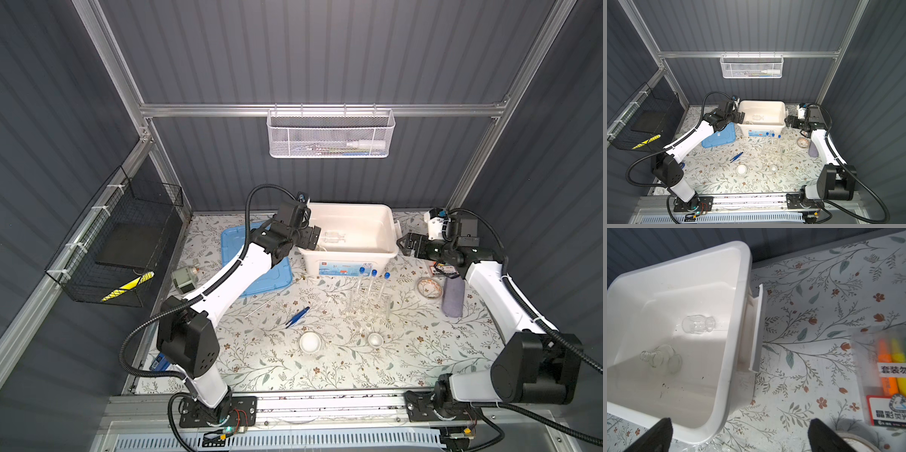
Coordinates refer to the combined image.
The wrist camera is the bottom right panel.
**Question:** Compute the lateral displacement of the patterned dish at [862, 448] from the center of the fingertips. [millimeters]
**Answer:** 183 millimeters to the right.

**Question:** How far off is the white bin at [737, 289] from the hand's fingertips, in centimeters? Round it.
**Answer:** 14 centimeters.

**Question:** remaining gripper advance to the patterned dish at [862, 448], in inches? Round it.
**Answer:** 2 inches.

